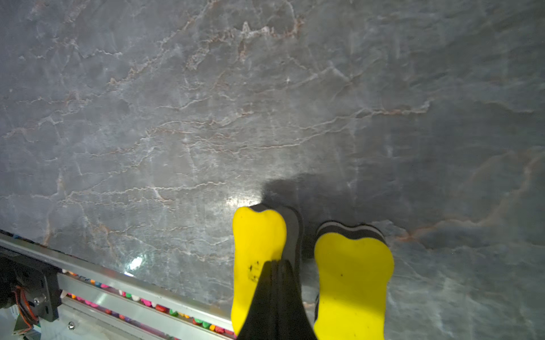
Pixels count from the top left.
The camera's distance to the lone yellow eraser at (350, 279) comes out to 9.5 centimeters.
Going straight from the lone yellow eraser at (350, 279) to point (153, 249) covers 17.0 centimeters.
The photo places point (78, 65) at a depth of 17.2 centimeters.
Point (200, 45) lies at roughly 13.3 centimeters from the camera.
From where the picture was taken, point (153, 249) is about 17.5 centimeters away.
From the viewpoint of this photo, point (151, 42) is 14.5 centimeters away.
